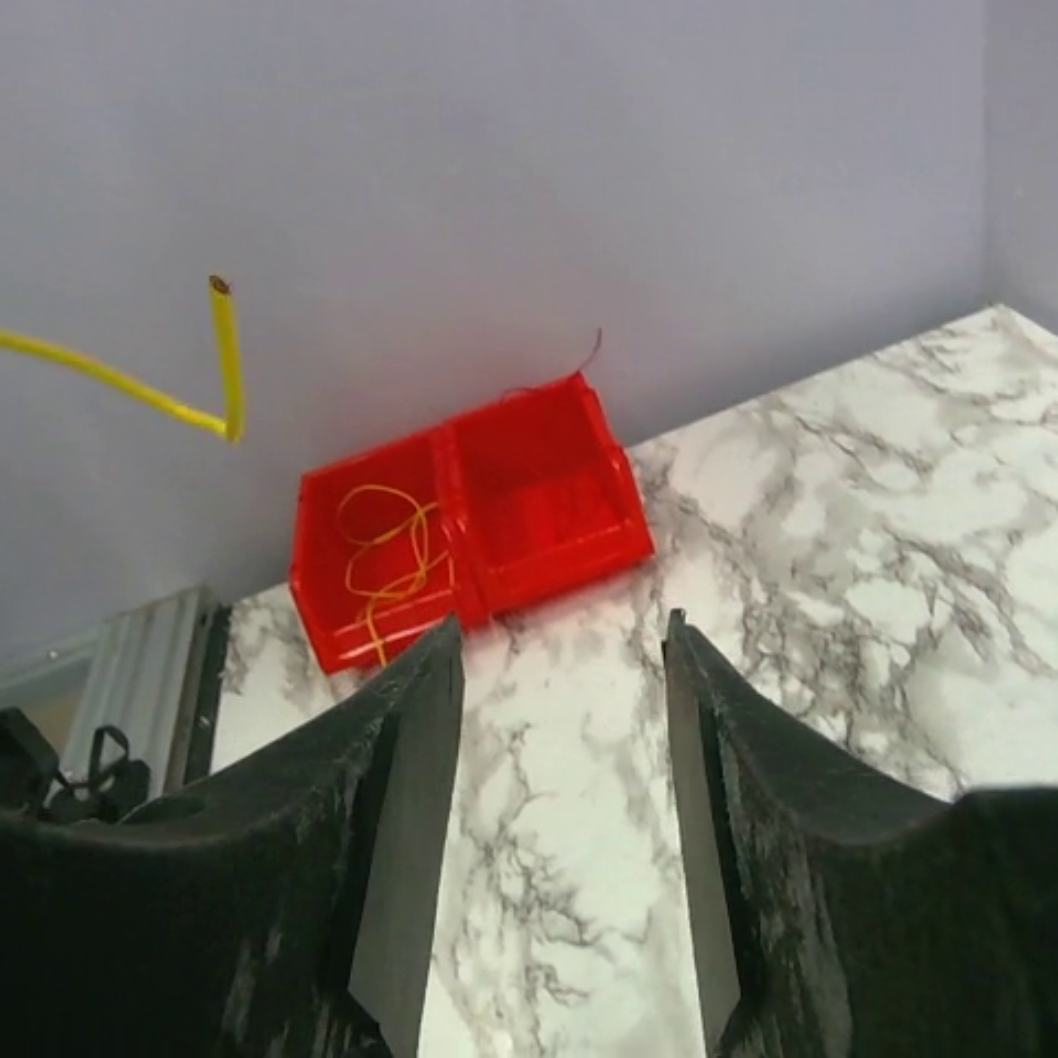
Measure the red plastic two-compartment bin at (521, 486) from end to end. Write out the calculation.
Real size ≈ 24.4 cm
Edges: (292, 589), (627, 458)
Apparent size = √((627 - 292)² + (589 - 458)²) = 360 px
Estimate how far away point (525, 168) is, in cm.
61.8
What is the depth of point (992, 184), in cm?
70.8
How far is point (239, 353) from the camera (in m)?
0.655
